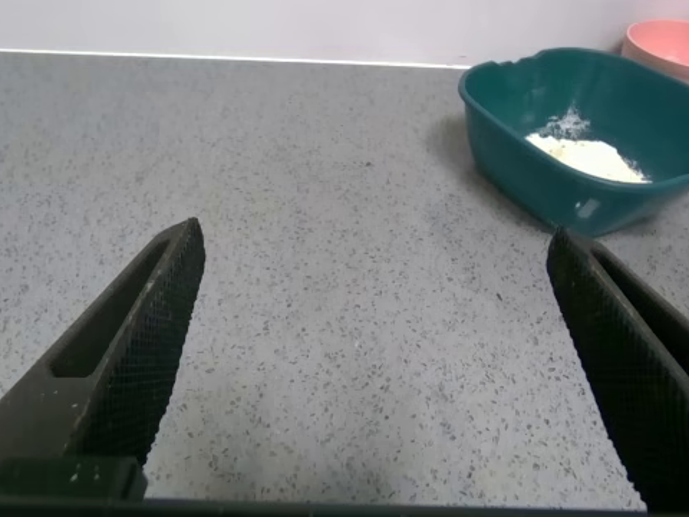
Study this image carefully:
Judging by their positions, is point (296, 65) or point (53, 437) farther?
point (296, 65)

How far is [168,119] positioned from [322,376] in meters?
0.36

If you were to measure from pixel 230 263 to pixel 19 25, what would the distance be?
0.51 meters

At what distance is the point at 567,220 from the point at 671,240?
0.10 meters

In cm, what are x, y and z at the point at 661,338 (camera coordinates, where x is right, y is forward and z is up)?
(5.9, 8.8, -1.5)

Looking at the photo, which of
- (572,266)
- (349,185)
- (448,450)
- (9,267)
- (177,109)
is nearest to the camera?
(572,266)

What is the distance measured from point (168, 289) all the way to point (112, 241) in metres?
0.31

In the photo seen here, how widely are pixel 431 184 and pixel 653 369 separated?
0.37m

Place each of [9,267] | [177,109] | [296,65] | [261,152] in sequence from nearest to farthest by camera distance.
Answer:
1. [9,267]
2. [261,152]
3. [177,109]
4. [296,65]

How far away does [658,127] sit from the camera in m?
0.44

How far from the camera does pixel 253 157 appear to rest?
45.9 centimetres

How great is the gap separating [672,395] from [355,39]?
1.995 feet

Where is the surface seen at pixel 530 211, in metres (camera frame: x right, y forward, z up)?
(0.161, 0.404, 0.040)

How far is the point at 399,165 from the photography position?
17.94 inches

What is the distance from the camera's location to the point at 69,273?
343 millimetres

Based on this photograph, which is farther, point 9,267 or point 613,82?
point 613,82

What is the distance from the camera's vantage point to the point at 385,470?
0.26 meters

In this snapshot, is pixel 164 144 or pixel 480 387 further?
pixel 164 144

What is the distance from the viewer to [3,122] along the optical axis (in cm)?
48.7

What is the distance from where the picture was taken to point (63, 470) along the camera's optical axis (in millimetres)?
59

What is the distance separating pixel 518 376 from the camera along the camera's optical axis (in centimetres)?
29.9

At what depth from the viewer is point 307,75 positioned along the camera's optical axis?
58.7 centimetres

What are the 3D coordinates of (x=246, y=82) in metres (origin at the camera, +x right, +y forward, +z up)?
(-0.122, 0.568, 0.217)
